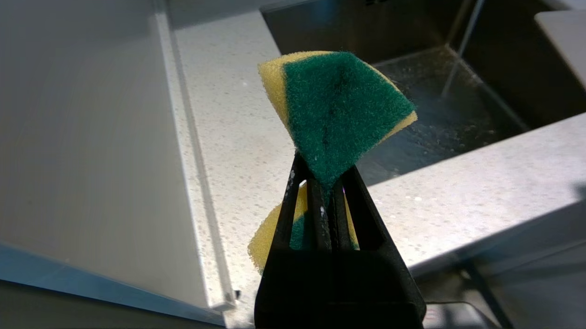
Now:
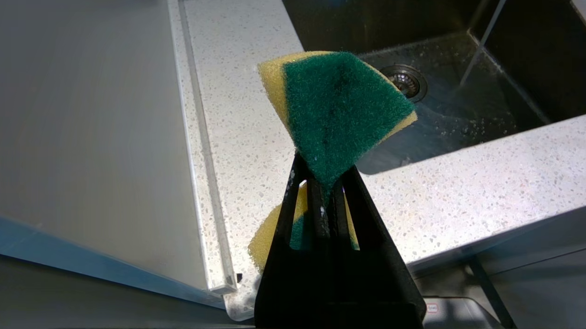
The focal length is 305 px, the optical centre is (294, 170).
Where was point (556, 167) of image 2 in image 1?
[529, 174]
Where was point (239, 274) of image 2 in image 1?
[237, 291]
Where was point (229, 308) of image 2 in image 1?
[229, 324]
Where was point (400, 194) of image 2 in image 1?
[385, 207]
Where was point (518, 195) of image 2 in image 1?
[494, 202]
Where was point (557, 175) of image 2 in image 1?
[530, 181]
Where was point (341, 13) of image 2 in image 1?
[325, 34]
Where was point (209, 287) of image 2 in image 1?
[209, 305]
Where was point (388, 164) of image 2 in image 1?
[376, 177]
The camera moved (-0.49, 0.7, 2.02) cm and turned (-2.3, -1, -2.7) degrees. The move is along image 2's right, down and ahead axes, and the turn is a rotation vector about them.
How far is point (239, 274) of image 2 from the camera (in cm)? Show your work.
Same point in image 1: (237, 291)
Lens distortion: small
Without the rotation = (237, 291) rotated by (2.3, 1, 2.7) degrees = (238, 274)
Shift in x = 238 − 239 = -1 px, too small to triangulate
Estimated depth ≈ 28.3 cm
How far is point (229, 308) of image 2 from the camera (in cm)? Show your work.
Same point in image 1: (229, 324)
Lens distortion: small
Without the rotation = (229, 324) rotated by (2.3, 1, 2.7) degrees = (229, 305)
Shift in y = 305 − 308 = -3 px, too small to triangulate
Estimated depth ≈ 26.9 cm
